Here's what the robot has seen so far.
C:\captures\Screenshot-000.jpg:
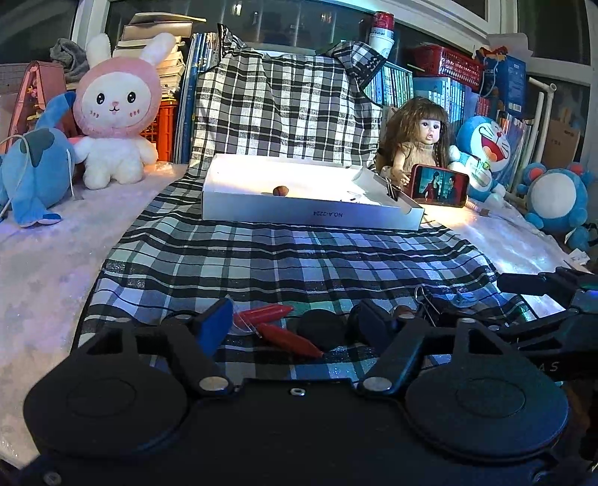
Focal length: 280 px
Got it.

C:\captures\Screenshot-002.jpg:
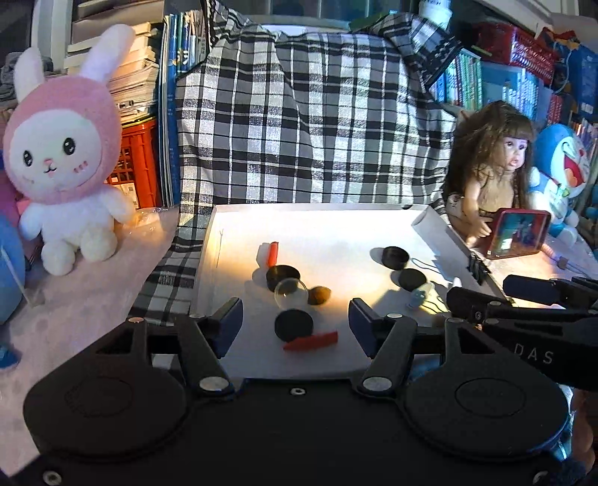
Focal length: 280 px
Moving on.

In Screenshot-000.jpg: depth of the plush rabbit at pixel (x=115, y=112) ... 13.6 inches
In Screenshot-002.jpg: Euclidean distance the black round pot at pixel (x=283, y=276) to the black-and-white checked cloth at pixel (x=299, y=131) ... 7.1 inches
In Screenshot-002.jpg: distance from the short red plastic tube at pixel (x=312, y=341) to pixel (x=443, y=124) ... 13.4 inches
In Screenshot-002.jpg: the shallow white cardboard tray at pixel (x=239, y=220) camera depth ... 13.2 inches
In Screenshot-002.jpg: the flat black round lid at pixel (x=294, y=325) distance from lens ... 8.9 inches
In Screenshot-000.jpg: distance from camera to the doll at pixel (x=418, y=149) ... 22.2 inches
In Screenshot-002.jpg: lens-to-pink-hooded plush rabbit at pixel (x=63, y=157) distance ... 8.0 inches
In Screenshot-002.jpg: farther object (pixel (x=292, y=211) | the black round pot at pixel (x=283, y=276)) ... pixel (x=292, y=211)
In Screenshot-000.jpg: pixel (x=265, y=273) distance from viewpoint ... 9.5 inches
